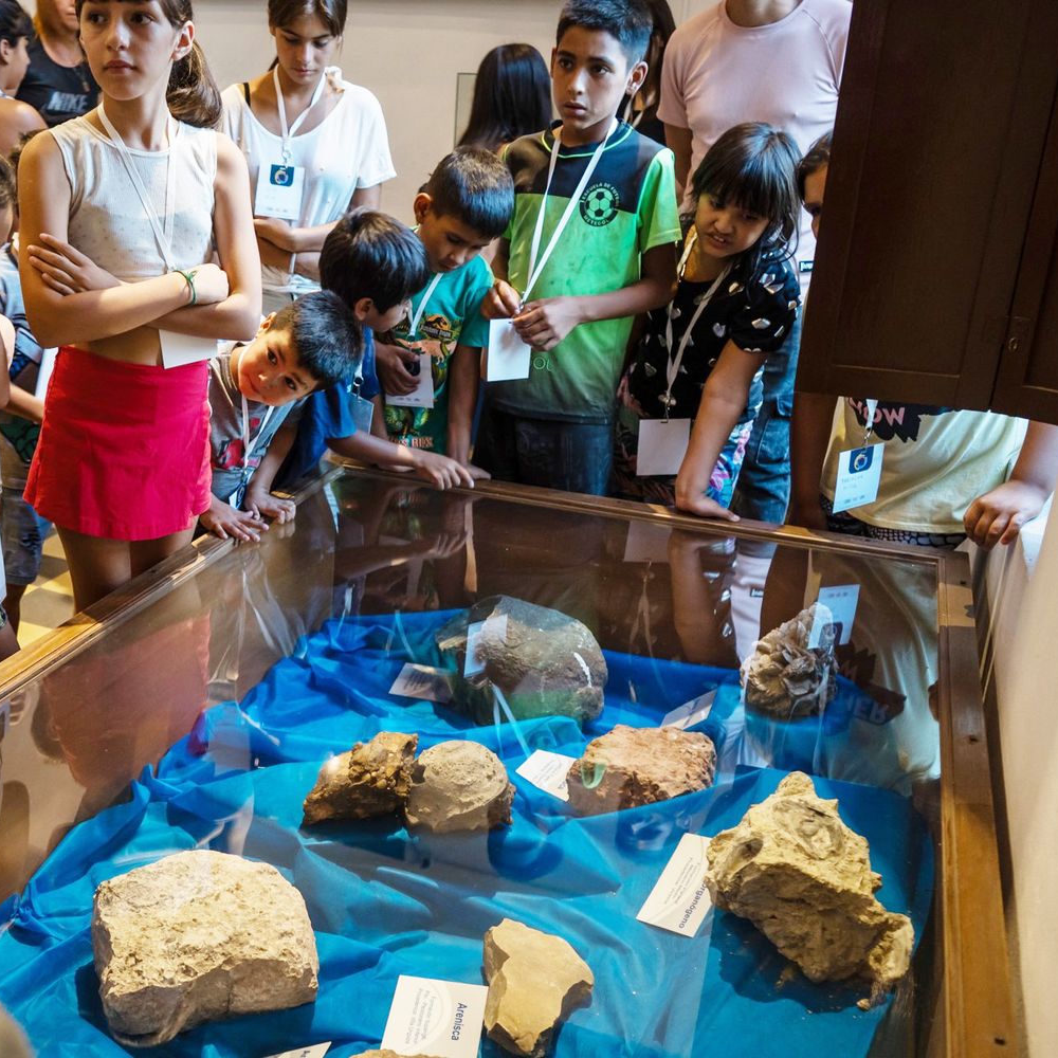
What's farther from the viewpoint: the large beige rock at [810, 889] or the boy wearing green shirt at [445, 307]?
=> the boy wearing green shirt
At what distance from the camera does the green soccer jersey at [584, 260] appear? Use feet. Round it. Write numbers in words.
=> eight feet
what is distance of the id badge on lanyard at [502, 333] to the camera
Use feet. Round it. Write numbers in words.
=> eight feet
